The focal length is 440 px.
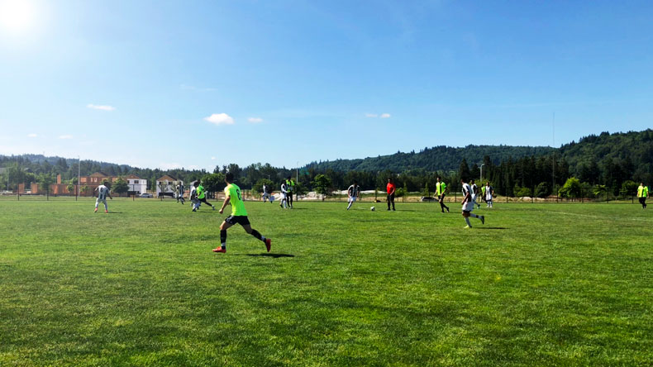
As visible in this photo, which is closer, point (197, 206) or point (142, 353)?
point (142, 353)

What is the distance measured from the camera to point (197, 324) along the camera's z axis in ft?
16.6

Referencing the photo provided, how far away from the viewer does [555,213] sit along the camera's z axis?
1130 inches

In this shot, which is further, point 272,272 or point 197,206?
point 197,206

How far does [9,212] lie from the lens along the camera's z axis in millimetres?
27031

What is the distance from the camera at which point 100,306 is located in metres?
5.76

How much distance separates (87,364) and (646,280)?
848 cm

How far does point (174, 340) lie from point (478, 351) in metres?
3.08

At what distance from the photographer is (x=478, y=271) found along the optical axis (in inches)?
324

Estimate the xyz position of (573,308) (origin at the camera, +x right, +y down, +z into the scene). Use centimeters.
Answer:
(325, 165, 578)

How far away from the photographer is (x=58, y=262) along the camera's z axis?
29.2 feet

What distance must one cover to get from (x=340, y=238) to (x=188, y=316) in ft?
26.8

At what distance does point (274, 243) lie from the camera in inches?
478

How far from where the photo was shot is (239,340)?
4.59m

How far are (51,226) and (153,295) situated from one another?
42.8ft

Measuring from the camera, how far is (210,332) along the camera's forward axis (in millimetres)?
4805

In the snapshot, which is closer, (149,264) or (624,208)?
(149,264)

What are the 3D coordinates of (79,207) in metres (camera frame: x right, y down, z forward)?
(-19.03, 1.88, 33.81)

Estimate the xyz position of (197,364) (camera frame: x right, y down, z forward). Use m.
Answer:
(-1.19, 1.65, 4.02)

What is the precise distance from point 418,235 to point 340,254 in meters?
5.03

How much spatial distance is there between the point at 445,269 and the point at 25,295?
690 cm

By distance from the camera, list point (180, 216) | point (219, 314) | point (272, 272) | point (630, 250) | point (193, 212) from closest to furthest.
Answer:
point (219, 314), point (272, 272), point (630, 250), point (180, 216), point (193, 212)

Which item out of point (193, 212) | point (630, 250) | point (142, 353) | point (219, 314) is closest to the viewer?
point (142, 353)
